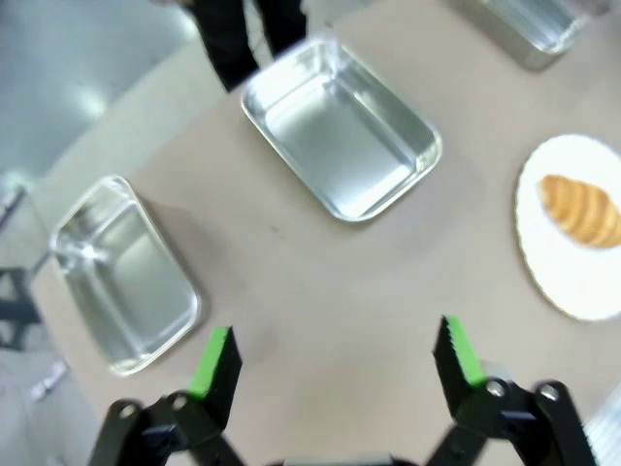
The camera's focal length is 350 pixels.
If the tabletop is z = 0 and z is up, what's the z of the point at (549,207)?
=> It's 2.2 centimetres up.
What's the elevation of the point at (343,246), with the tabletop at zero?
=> It's 0.0 centimetres up.
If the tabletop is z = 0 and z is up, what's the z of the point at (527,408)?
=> It's 25.4 centimetres up.
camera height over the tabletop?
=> It's 34.8 centimetres up.
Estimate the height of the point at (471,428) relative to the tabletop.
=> Its height is 26.2 centimetres.
